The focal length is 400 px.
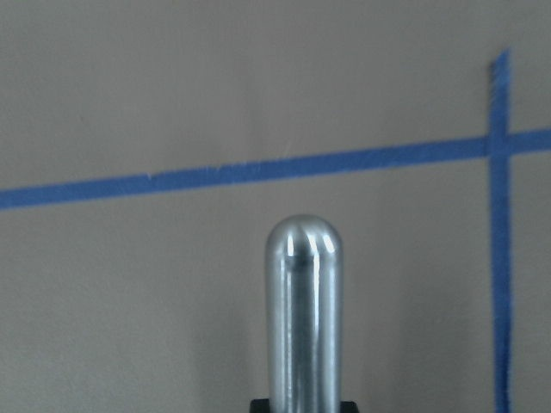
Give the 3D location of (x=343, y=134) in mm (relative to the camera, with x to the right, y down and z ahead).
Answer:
(32, -35, 191)

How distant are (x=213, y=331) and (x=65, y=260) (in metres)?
0.09

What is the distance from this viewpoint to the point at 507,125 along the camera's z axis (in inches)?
7.33

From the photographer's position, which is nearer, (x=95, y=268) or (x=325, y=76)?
(x=325, y=76)

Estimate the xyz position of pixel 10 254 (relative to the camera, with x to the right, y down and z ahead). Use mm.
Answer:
(-140, 24, 210)

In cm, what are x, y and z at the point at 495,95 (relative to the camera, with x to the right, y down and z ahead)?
(10.1, -5.2, 18.5)

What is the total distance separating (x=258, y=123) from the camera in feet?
0.63

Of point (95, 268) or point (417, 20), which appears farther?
point (95, 268)

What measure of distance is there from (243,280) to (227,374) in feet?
0.17

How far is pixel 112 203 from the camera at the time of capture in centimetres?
20.3

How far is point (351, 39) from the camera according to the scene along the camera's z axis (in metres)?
0.18

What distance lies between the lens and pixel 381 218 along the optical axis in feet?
0.64

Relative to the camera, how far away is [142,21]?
0.19 metres

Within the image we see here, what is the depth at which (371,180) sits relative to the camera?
7.62 inches

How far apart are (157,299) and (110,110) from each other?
9.8cm

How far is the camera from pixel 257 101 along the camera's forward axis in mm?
191

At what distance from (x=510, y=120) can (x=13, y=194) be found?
24.7cm

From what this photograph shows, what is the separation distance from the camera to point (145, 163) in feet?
0.65

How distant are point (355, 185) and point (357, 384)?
10.4 centimetres

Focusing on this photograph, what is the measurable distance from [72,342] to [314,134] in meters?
0.17
